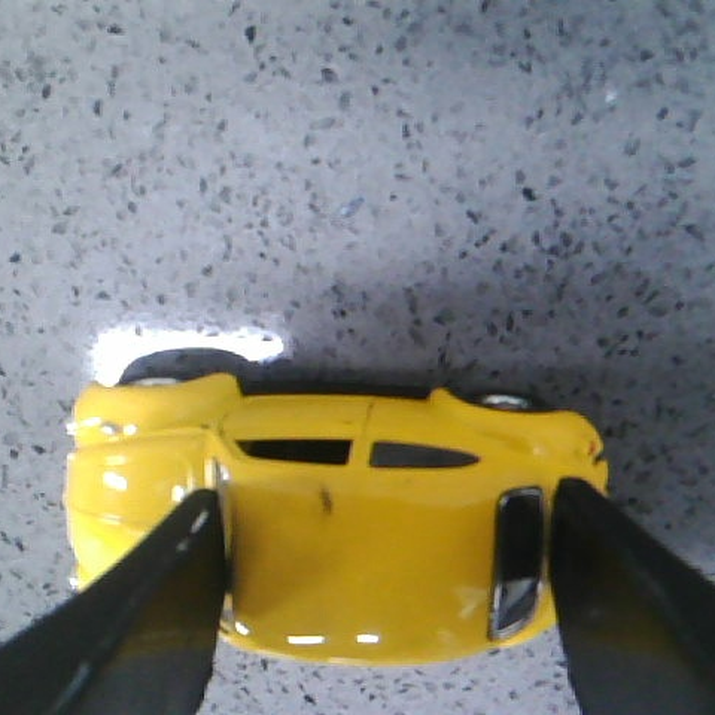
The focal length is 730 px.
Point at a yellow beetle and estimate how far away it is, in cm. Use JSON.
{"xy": [385, 517], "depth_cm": 11.2}
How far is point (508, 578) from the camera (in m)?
0.114
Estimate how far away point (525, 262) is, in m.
0.140
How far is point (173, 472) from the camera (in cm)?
12.0
